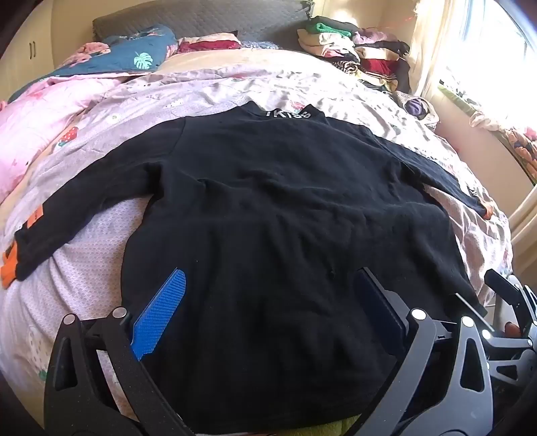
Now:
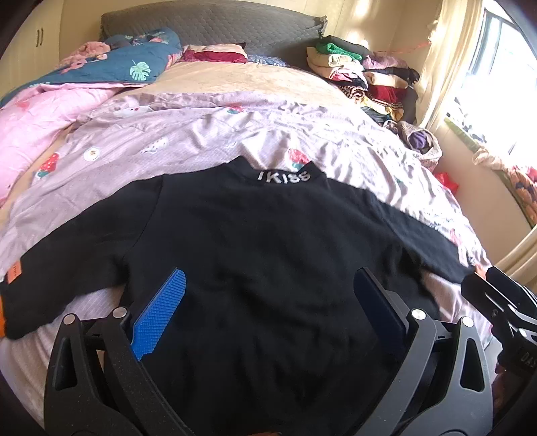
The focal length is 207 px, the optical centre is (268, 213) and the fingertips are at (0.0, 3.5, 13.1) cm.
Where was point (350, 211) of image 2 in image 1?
[350, 137]
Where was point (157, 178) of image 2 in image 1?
[181, 119]
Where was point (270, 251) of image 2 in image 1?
[284, 158]
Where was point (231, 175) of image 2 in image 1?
[244, 114]
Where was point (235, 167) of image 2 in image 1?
[247, 108]
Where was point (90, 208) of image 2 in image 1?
[117, 147]
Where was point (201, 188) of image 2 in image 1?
[220, 122]
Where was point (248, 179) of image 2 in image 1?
[258, 116]
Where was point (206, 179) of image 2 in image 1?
[223, 117]
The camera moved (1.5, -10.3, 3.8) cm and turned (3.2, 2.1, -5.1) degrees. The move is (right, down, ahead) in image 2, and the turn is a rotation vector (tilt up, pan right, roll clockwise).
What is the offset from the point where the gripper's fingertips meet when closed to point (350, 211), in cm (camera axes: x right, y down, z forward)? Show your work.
In image 1: (350, 137)
Lens distortion: too large to triangulate
Depth: about 30.7 cm
Right of the camera: about 13.0 cm
Down from the camera: about -0.4 cm
From the fingertips = (right, down, depth) - fingertips = (13.0, -0.4, 30.7) - (0.0, 3.5, 13.1) = (13.0, -3.9, 17.6) cm
Is that point where the fingertips would close? no
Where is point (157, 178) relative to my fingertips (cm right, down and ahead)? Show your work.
In image 1: (181, 119)
Lens distortion: too large to triangulate
Depth: about 26.6 cm
Right of the camera: about -15.9 cm
Down from the camera: about -5.1 cm
From the fingertips = (right, down, depth) - fingertips = (-15.9, -5.1, 26.6) - (0.0, 3.5, 13.1) = (-15.9, -8.6, 13.5) cm
Is that point where the fingertips would close? no
